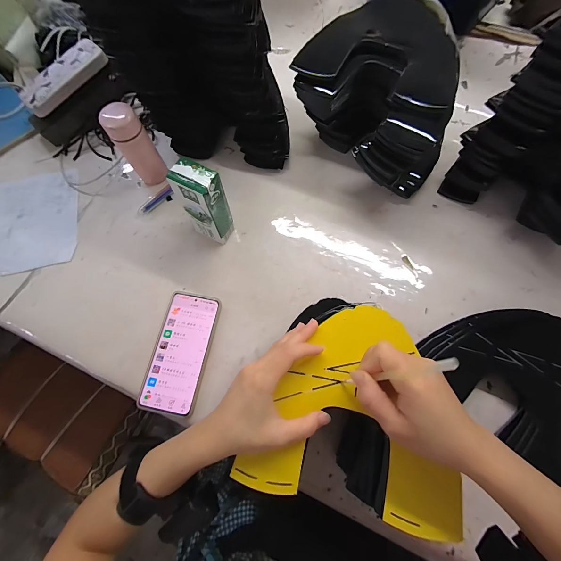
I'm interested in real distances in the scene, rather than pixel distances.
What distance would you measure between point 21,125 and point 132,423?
629 mm

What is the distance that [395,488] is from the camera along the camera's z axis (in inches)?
9.40

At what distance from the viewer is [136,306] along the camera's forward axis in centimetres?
41.1

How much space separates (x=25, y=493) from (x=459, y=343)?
140.2 centimetres

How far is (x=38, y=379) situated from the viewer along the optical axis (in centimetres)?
58.5

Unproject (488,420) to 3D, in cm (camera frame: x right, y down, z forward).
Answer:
(27.2, 18.3, 35.4)

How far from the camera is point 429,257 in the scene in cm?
42.2

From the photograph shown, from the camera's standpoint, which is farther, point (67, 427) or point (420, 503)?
point (67, 427)

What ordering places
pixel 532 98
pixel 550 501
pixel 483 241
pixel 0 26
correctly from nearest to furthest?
pixel 550 501 → pixel 532 98 → pixel 483 241 → pixel 0 26

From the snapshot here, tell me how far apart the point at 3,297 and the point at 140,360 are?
0.250 metres

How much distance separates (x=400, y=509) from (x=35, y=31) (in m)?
0.926

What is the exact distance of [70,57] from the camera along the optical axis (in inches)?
18.09

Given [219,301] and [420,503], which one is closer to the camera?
[420,503]

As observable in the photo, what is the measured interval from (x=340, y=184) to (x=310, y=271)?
6.66 inches

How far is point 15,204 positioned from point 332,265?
55.9 cm

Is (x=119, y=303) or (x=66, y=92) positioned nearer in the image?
(x=119, y=303)

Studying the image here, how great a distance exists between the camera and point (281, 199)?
464mm

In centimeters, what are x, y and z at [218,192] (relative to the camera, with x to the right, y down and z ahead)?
(-8.1, -11.6, 35.4)

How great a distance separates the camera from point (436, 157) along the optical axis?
42.9 centimetres

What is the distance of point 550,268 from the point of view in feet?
1.334

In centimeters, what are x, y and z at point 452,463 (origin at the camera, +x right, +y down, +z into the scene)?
(12.5, 13.3, 19.6)

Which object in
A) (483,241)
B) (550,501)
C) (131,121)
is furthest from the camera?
(483,241)

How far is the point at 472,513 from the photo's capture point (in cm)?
31.6
